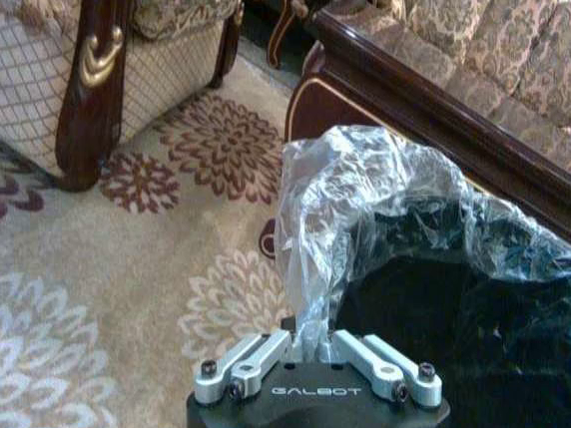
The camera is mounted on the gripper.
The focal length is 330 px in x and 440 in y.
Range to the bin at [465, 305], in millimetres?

219 mm, roughly.

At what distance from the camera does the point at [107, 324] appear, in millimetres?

641 mm from the camera.

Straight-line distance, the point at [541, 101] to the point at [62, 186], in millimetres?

Roughly 2606 mm in a straight line.

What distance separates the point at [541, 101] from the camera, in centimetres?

Roughly 207.0 cm from the viewpoint.

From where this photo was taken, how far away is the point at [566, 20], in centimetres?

198.0 cm or so.

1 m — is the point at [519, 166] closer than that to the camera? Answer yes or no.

yes

